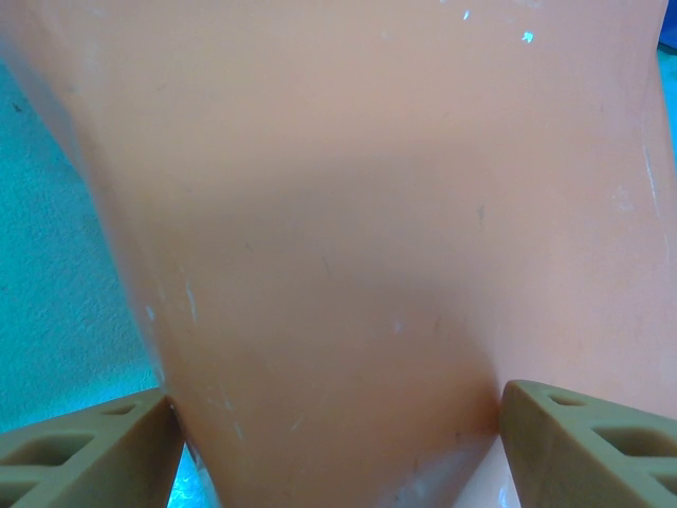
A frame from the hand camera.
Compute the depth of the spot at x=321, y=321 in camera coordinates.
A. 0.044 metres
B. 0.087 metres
B

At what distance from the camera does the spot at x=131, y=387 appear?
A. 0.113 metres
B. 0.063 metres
A

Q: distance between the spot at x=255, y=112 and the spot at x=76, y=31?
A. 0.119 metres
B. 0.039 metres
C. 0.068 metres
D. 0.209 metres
B

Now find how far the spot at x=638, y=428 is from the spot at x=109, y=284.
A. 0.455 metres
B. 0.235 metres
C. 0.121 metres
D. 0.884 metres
C

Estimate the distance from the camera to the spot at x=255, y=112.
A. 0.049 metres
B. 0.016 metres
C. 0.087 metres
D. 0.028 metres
C

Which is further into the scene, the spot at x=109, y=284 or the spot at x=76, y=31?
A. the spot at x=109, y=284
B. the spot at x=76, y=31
A

